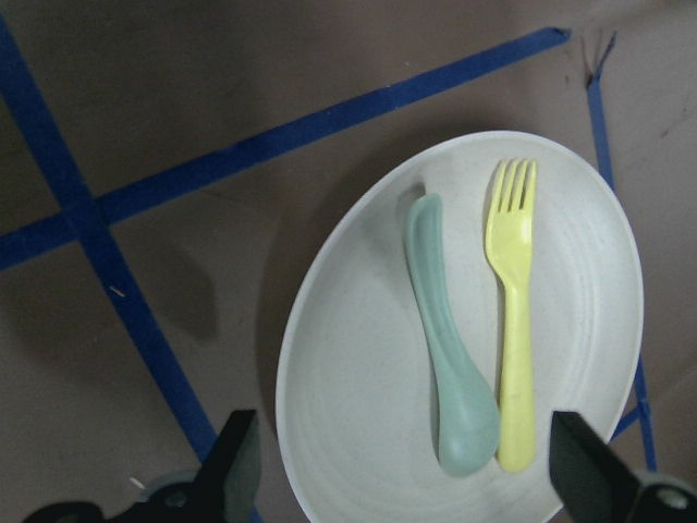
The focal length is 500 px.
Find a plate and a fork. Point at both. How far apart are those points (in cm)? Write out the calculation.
Plate: pixel (359, 371), depth ≈ 22.6 cm
Fork: pixel (514, 327), depth ≈ 24.5 cm
Offset in the image plane ≈ 7.7 cm
Depth offset = 24.5 - 22.6 = 1.9 cm
Distance = √(offset in the image plane² + depth offset²) = √(7.7² + 1.9²) = 7.9 cm
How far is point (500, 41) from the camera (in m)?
0.23
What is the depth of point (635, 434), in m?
0.33
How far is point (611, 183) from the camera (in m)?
0.28
